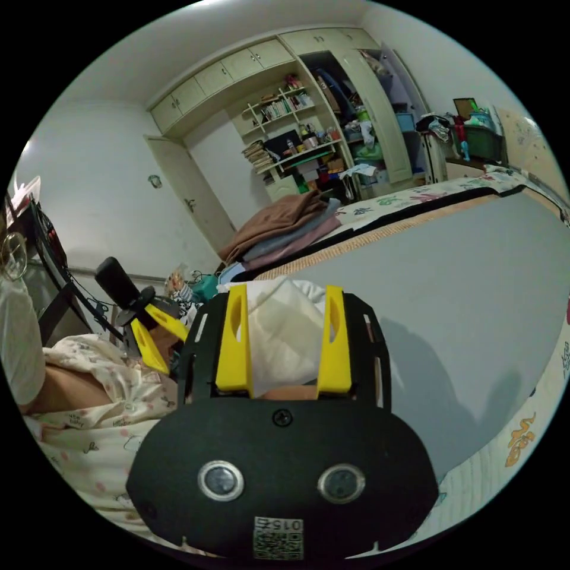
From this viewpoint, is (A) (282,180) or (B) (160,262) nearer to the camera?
(B) (160,262)

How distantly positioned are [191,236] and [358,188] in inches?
130.81

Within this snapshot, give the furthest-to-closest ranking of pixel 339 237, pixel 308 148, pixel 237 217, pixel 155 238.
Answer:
pixel 237 217 → pixel 308 148 → pixel 155 238 → pixel 339 237

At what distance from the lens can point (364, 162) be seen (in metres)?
2.629

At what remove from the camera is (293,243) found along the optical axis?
891mm

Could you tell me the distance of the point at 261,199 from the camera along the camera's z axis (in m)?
3.747

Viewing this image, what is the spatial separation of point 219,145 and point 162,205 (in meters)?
2.289

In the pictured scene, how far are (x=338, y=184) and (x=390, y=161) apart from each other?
1.286m

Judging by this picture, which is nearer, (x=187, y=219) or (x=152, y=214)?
(x=152, y=214)

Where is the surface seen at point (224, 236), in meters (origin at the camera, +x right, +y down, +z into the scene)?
(-1.418, -1.228, 3.630)

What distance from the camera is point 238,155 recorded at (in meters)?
3.127

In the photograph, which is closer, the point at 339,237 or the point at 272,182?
the point at 339,237

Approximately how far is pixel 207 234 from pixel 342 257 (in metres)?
3.163

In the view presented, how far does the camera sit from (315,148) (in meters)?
2.559

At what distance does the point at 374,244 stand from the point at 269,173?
3.316 metres

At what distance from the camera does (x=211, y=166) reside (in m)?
3.279

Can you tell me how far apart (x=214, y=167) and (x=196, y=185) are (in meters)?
0.753

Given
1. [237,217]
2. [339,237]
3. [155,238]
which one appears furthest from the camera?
[237,217]

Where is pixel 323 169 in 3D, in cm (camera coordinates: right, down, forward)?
(80.9, -256.1, 300.6)

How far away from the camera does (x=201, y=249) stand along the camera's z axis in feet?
9.192

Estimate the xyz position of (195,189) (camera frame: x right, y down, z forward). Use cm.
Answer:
(-200.2, -221.1, 302.3)

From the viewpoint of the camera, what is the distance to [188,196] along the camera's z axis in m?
2.772

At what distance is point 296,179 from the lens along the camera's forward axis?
10.178ft
